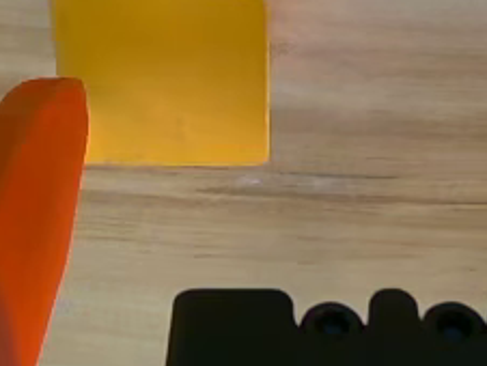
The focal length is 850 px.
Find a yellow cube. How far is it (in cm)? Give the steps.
Location: (160, 18)
Endpoints: (54, 38), (265, 40)
Span in pixels = sqrt((265 - 54)**2 + (40 - 38)**2) = 211 px
True span ~ 3.8 cm
Distance = focal length * true span / span in pixels = 850 * 3.8 / 211 = 15.3 cm
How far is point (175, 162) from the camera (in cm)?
16.6
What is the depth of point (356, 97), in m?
0.206
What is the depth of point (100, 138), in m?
0.164
